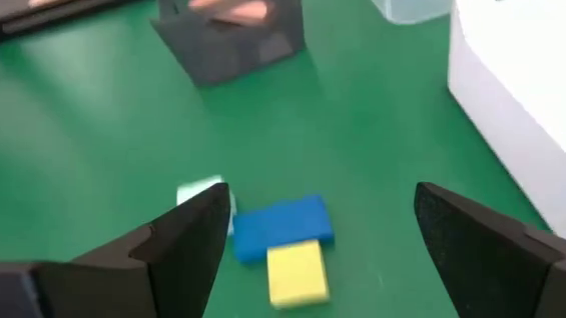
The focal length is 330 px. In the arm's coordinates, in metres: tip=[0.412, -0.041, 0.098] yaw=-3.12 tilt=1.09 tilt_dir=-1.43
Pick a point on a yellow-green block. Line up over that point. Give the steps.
Yellow-green block: at (299, 288)
Going straight down, the gripper lands at: (349, 288)
Error right in the image ≈ -0.027 m
Error up in the image ≈ -0.002 m
Image right, in the arm's axes = (cos(yaw), sin(yaw)) = (cos(-3.12), sin(-3.12)) = (-1.000, -0.022)
Image up, in the arm's axes = (-sin(yaw), cos(yaw)) = (0.022, -1.000)
Move = error right × image right + error up × image up = -0.027 × (-1.000, -0.022) + (-0.002) × (0.022, -1.000) = (0.027, 0.003) m
Goal = tip + move = (0.412, -0.041) + (0.027, 0.003) = (0.439, -0.038) m
Length of the move = √(0.027² + 0.003²) = 0.027 m
Lined up before the move (within 0.02 m)? 0.027 ≥ 0.02, so no
